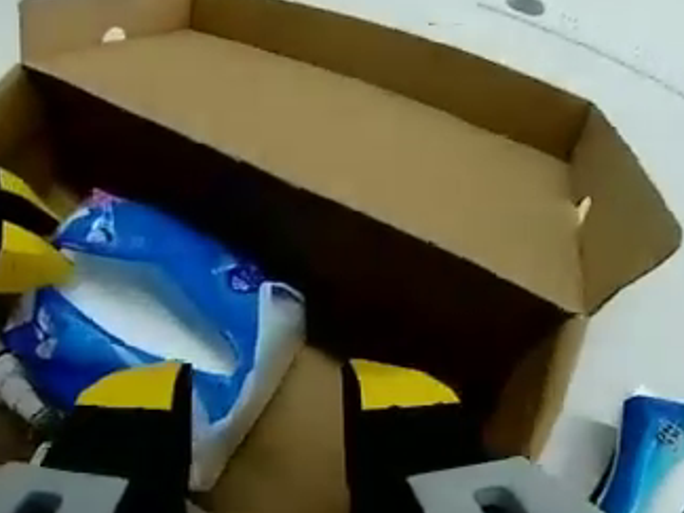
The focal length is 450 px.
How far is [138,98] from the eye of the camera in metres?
0.176

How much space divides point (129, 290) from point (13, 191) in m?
0.084

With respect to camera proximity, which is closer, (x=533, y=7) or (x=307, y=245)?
(x=307, y=245)

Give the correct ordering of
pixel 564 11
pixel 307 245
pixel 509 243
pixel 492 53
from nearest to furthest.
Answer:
pixel 509 243
pixel 307 245
pixel 492 53
pixel 564 11

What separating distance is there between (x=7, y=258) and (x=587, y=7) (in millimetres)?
504

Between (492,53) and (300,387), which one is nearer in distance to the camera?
(300,387)

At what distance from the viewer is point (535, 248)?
0.147 m

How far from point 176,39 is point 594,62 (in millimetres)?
338

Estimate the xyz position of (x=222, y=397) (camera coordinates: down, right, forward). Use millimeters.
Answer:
(52, -40, 150)

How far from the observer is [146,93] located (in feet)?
0.596

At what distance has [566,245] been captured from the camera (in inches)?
6.05

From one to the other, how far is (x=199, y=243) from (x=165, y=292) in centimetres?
2.6

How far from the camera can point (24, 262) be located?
0.153 meters

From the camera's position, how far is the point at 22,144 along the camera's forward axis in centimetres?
21.1

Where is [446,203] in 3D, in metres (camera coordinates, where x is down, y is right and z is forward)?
(-0.018, 0.038, 0.157)

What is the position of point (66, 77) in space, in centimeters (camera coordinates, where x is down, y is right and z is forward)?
(-8.8, -13.9, 18.1)

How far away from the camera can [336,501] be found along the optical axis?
0.570 ft

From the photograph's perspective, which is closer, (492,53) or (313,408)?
(313,408)

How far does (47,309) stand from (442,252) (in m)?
0.163

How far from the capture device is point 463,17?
1.092ft

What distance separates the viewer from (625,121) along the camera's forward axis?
0.275m

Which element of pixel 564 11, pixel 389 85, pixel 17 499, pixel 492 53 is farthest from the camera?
pixel 564 11

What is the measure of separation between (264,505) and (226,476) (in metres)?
0.022
